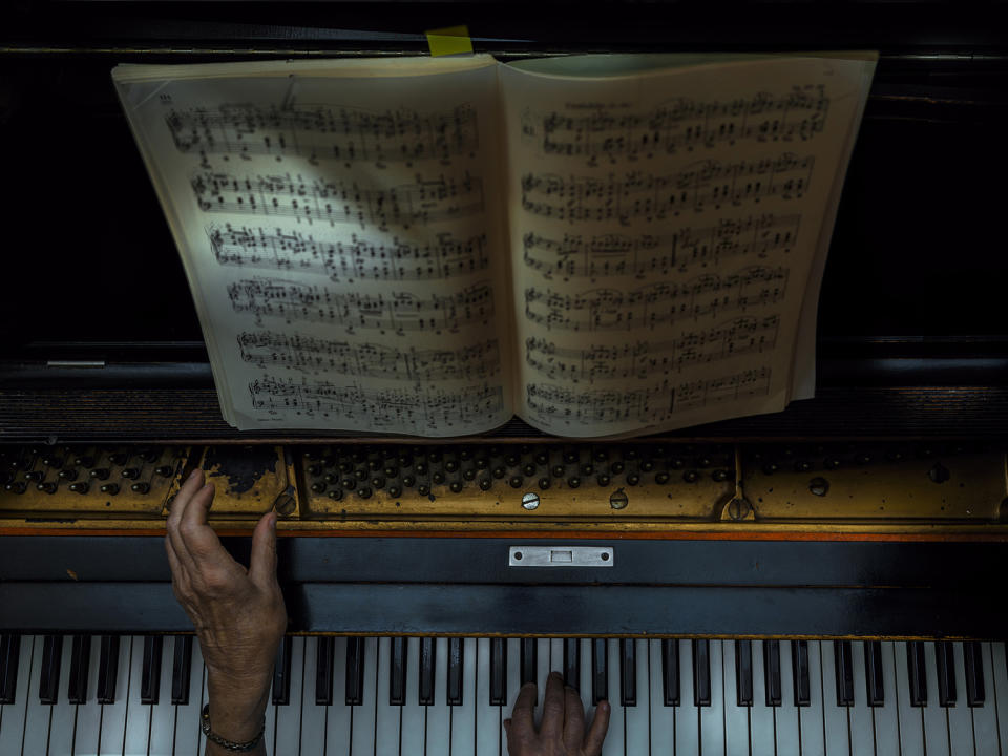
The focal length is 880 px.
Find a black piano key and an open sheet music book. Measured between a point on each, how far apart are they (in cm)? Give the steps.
Black piano key: pixel (455, 671), depth ≈ 84.2 cm
Open sheet music book: pixel (502, 232), depth ≈ 60.8 cm
Gap across the image ≈ 38.3 cm
Depth gap = 84.2 - 60.8 = 23.4 cm
Straight-line distance = √(gap across the image² + depth gap²) = √(38.3² + 23.4²) = 44.9 cm
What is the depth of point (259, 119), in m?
0.551
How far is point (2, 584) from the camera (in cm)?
78.2
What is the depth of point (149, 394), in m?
0.751
